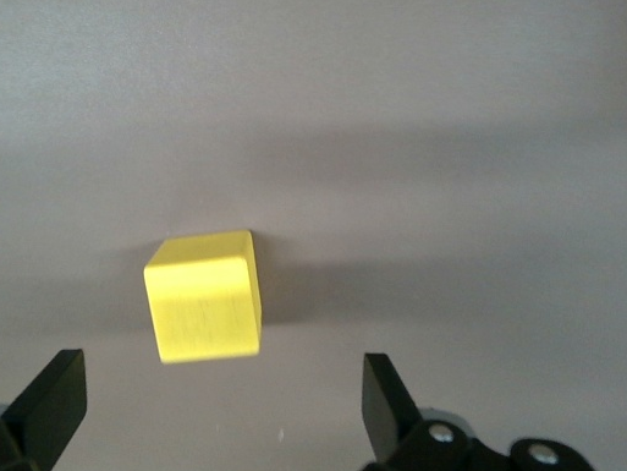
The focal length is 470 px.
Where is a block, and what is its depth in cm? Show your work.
Position in the image: (204, 297)
Edges: (196, 235), (210, 359)
Size in the image = √((210 − 196)² + (359 − 235)²) = 125 px
Real size ≈ 6.6 cm
Distance from the camera = focal length × real size / size in the image = 470 × 6.6 / 125 = 24.8 cm
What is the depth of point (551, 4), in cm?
23.9
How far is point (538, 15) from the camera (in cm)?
24.1
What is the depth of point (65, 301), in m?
0.280
